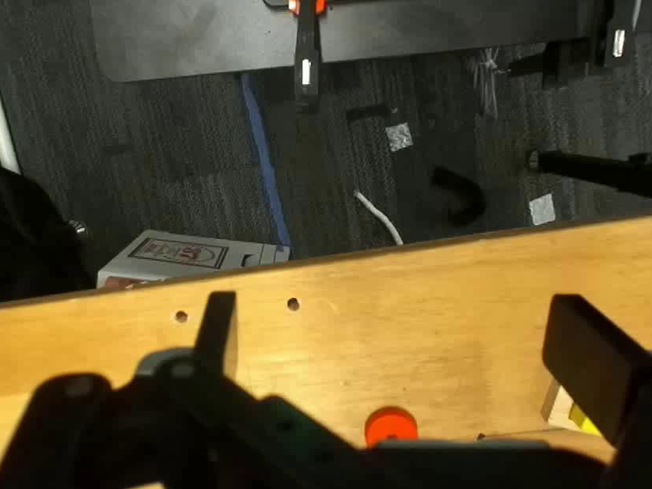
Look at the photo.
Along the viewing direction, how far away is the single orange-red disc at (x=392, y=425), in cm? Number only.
41.2
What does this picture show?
It looks down past a dark gripper at a light wooden surface with a round orange-red object on it, with dark carpet, a box and a dark table beyond.
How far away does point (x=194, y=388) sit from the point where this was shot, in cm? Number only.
10.8
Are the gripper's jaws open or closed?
The gripper's jaws are open, with a wide gap between them.
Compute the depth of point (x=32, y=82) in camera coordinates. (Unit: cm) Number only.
122.2
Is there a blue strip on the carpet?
Yes, a blue strip runs along the dark carpet.
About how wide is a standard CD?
A standard CD is about 12 centimetres across.
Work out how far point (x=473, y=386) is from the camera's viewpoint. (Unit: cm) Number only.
41.7
